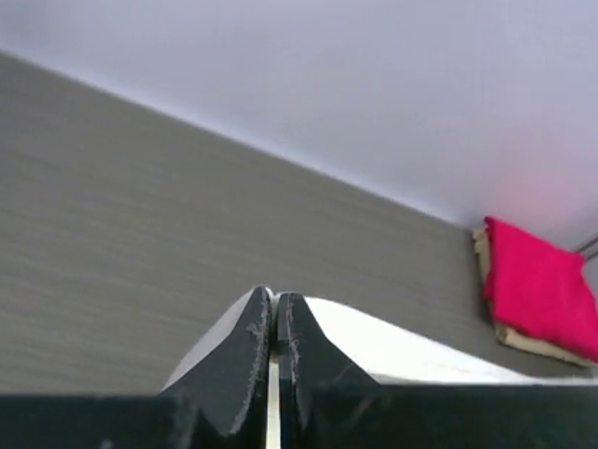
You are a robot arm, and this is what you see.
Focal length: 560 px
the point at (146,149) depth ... 0.740m.
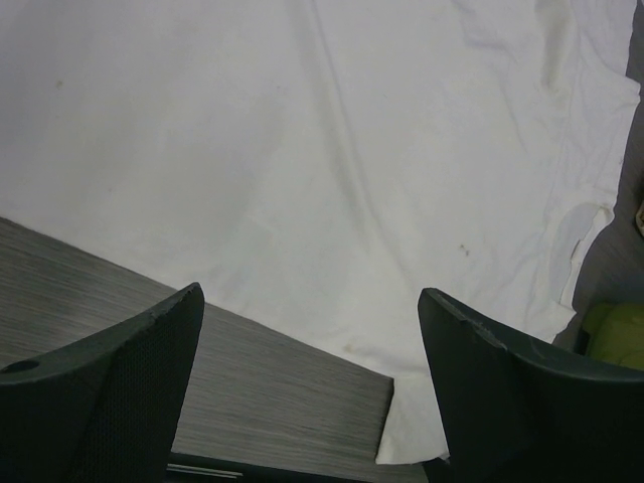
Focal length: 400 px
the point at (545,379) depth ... 0.069m.
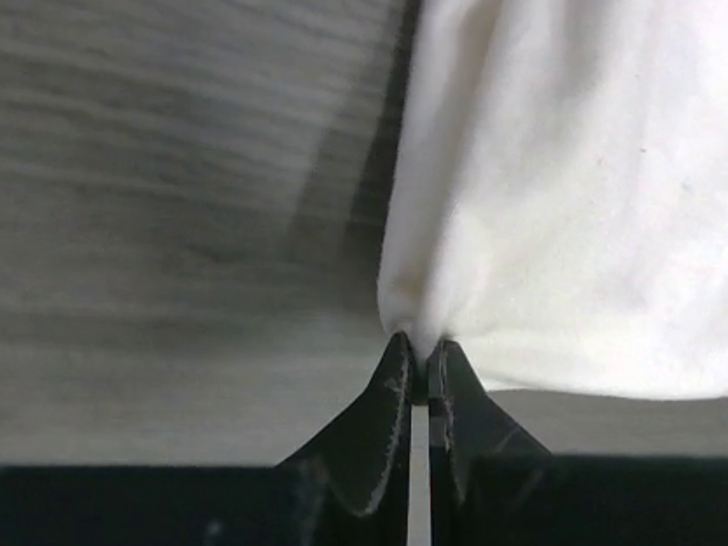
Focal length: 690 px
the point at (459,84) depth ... 0.146m.
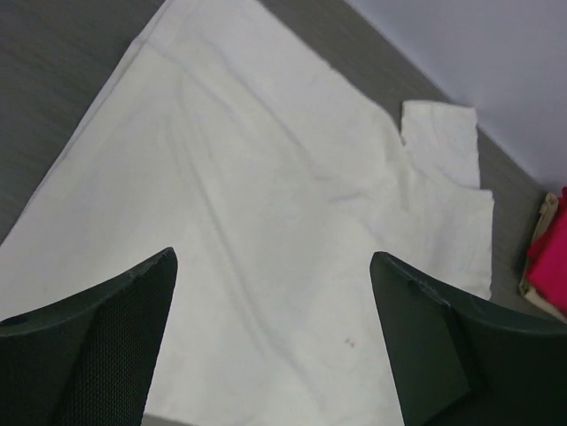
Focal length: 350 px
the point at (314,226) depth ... 0.458m.
